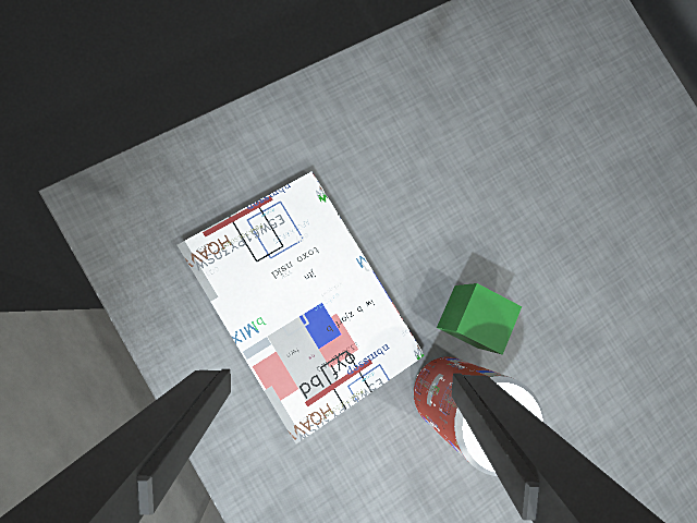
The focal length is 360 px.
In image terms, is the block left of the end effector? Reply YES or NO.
NO
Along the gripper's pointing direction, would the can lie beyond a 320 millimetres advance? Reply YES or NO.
NO
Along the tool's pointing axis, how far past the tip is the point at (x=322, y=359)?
about 244 millimetres
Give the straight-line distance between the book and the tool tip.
about 262 millimetres
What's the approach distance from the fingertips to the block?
about 237 millimetres
